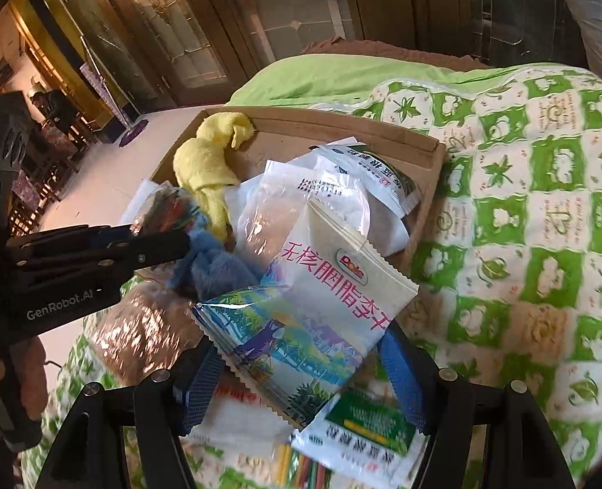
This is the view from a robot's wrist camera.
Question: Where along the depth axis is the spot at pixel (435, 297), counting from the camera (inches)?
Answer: 6.7

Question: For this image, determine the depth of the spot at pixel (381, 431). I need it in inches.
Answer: 5.3

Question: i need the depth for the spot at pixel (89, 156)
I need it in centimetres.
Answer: 182.7

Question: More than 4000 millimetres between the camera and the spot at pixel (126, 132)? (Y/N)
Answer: N

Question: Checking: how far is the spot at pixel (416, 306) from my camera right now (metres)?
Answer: 0.178

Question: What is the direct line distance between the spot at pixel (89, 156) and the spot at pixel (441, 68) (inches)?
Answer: 109.7

